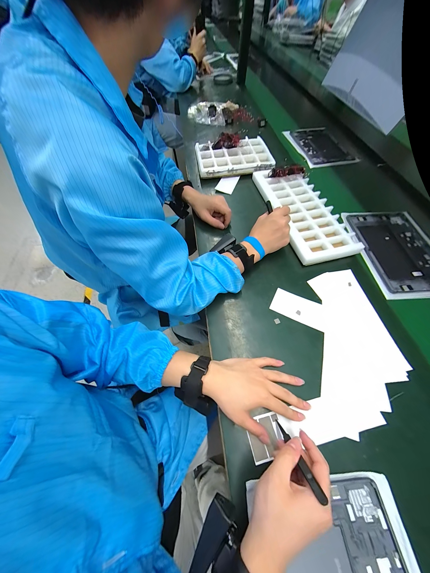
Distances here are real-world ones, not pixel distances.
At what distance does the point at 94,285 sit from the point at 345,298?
60.8 cm

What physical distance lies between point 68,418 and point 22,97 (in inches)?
13.55

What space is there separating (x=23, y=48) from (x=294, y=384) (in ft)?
1.887

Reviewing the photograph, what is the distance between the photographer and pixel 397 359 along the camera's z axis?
1.163 ft

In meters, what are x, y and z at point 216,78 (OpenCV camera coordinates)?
(0.009, -1.297, 1.195)

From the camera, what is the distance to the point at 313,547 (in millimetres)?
250

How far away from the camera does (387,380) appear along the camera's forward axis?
336 mm

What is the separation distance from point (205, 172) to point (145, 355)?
58.2 cm

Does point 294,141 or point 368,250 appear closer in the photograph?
point 368,250

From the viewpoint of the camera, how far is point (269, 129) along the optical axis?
85.0cm

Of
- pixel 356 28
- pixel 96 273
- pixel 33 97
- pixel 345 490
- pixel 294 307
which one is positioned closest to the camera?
pixel 33 97

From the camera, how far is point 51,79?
0.206 meters

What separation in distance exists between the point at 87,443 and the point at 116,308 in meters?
0.394

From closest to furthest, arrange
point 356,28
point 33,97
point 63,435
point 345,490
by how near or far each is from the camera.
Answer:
1. point 63,435
2. point 33,97
3. point 345,490
4. point 356,28

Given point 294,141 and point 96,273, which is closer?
point 96,273

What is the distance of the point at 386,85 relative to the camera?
2.297 ft

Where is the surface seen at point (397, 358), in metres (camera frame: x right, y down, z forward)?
(0.338, 0.133, 0.356)

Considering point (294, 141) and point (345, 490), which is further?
point (294, 141)

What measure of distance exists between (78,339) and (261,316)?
12.84 inches

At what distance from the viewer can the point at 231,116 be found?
843 mm

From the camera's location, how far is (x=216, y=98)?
3.594 ft

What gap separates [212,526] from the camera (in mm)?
236

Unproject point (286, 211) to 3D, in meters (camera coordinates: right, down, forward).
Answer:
(0.167, -0.175, 0.448)
